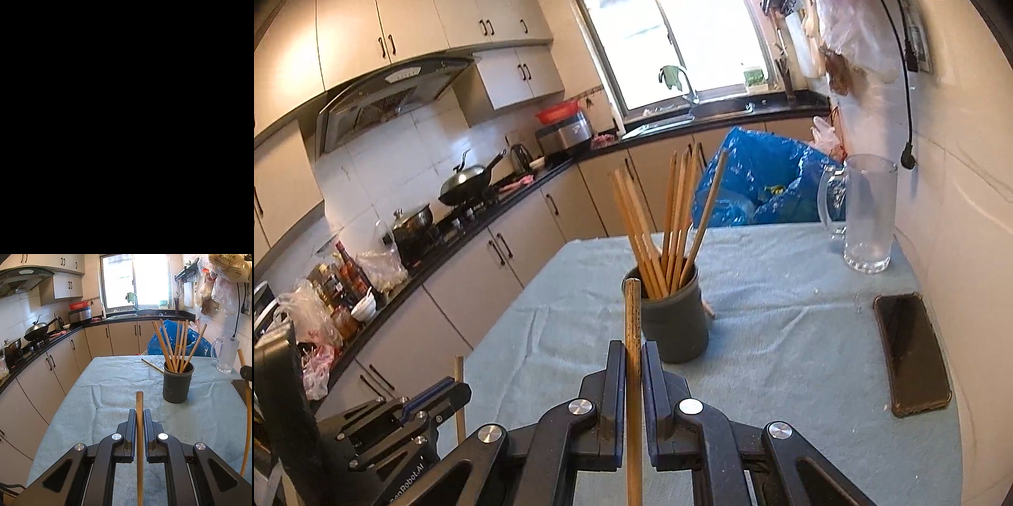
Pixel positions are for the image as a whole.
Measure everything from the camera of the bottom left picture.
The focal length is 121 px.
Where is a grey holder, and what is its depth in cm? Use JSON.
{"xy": [177, 384], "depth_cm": 29.0}
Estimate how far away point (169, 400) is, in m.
0.329
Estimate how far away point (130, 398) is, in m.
0.357
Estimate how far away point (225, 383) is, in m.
0.379
